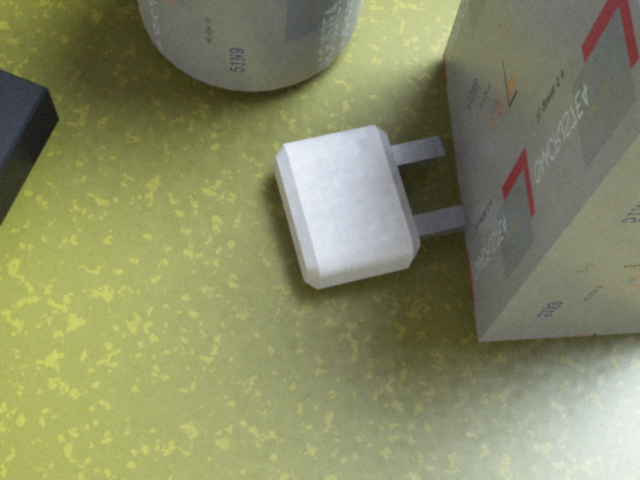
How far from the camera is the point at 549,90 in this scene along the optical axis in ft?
0.75

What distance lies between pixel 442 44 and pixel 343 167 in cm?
6.3

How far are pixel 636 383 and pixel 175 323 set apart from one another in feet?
0.42

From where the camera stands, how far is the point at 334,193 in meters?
0.30

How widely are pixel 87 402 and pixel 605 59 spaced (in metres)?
0.17

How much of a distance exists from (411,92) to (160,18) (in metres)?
0.08

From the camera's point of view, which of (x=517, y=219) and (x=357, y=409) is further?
(x=357, y=409)

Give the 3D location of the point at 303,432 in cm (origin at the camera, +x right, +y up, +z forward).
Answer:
(-0.4, -5.2, 29.6)

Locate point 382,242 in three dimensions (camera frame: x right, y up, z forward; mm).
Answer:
(17, -1, 296)

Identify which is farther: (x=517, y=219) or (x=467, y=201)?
(x=467, y=201)

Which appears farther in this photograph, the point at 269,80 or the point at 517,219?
the point at 269,80

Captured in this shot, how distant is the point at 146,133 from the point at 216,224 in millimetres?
35

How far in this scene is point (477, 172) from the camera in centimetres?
29.8

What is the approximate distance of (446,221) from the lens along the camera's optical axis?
1.007ft

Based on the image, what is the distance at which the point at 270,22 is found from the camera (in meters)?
0.29

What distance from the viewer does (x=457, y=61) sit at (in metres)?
0.32

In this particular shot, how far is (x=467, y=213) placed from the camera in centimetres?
31.2

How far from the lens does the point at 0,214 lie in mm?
306

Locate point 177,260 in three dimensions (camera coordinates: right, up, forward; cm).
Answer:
(-4.0, -0.6, 31.0)

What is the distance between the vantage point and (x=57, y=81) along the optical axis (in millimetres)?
327

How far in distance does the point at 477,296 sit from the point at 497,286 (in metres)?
0.02
